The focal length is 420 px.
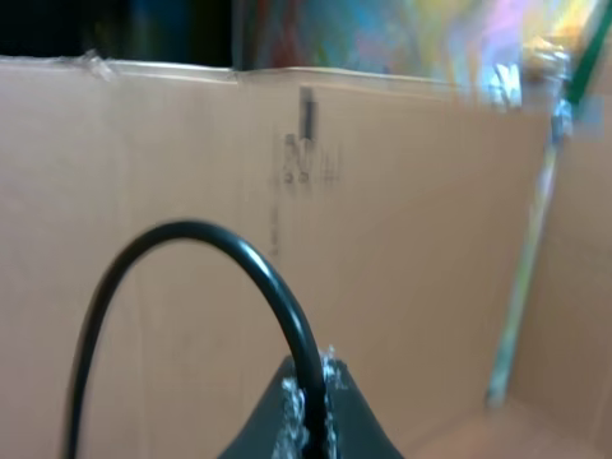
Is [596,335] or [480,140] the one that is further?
[596,335]

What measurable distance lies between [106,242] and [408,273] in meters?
0.497

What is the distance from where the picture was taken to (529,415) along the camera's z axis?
100.6 cm

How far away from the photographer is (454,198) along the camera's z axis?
29.71 inches

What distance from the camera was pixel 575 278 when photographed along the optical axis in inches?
35.11

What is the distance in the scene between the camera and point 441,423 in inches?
37.36

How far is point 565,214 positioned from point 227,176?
775mm

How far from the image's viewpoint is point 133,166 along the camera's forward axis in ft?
1.481

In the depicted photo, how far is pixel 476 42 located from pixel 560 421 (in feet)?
3.072

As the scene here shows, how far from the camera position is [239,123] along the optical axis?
0.501m

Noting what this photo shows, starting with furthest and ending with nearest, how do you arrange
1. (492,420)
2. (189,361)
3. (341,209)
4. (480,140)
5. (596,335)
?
(492,420) > (596,335) > (480,140) > (341,209) > (189,361)

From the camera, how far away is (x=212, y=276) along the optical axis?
0.536 metres

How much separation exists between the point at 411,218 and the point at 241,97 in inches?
14.22

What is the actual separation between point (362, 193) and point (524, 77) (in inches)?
22.70

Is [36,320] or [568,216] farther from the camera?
[568,216]

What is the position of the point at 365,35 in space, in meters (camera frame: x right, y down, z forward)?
(0.188, -0.616, 1.302)

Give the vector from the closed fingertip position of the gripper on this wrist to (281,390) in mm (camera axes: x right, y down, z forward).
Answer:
(-7, -5, -20)

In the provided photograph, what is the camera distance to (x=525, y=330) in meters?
1.011

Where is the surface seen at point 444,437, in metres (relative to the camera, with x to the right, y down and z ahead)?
(0.318, 0.479, 0.936)

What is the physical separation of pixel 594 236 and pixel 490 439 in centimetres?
51.1

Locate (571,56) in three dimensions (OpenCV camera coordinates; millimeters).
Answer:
(551, -359, 833)

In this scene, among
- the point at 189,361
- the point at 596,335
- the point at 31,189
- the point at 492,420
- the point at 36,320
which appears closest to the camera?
the point at 31,189

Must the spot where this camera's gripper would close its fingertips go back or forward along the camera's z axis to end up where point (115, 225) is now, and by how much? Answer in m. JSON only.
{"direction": "forward", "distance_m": 0.361}

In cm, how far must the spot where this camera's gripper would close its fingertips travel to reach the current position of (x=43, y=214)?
41.9

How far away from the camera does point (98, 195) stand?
440 mm

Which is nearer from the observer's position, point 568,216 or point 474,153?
point 474,153

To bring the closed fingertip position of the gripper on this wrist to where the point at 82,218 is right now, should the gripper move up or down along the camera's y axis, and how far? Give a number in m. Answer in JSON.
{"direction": "up", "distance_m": 0.045}
